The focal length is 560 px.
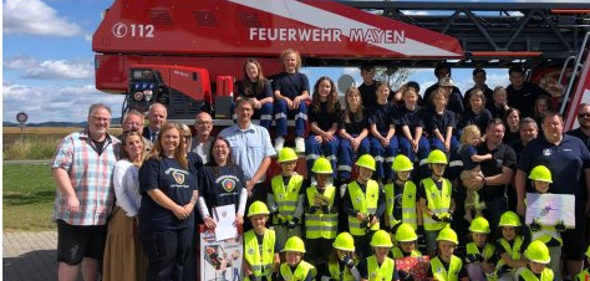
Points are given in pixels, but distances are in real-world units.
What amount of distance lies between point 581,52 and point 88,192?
5.51 meters

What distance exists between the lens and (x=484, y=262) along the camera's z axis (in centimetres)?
549

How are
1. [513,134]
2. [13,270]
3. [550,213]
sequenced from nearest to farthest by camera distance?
1. [550,213]
2. [513,134]
3. [13,270]

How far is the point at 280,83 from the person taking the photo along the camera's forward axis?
21.7 feet

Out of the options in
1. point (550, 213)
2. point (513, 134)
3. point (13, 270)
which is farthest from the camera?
point (13, 270)

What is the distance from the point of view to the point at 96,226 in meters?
5.47

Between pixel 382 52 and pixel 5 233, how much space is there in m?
7.07

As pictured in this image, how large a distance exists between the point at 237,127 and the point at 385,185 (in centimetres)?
167

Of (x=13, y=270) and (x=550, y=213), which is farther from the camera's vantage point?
(x=13, y=270)

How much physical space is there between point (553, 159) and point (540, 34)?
2957 mm

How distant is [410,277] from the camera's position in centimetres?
543

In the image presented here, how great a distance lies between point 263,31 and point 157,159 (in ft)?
8.82

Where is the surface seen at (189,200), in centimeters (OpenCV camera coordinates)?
(-95, 55, 536)

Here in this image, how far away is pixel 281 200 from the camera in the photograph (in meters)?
5.76

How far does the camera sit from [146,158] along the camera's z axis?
5333 mm

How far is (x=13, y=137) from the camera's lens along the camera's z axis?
990 inches

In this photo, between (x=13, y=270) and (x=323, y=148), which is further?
(x=13, y=270)

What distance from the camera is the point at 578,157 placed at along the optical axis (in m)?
5.18

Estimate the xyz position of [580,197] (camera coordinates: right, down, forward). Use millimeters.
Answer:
(2801, 567, 5272)

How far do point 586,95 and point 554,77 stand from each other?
132 centimetres

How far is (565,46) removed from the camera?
24.2 ft

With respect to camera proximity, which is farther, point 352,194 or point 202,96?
point 202,96

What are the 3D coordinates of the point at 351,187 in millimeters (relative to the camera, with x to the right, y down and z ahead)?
(576, 473, 5706)
